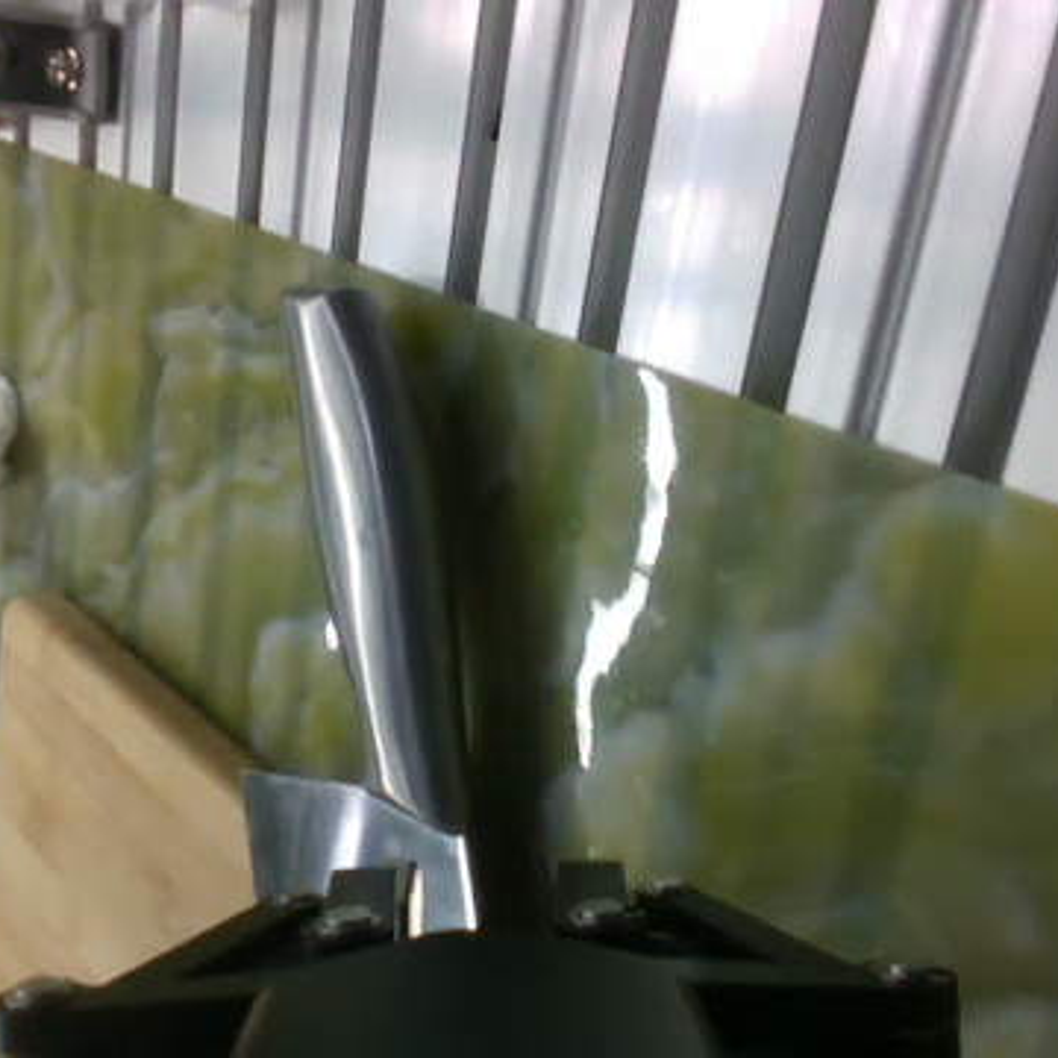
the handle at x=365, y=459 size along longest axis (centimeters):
11
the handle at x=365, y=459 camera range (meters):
0.28
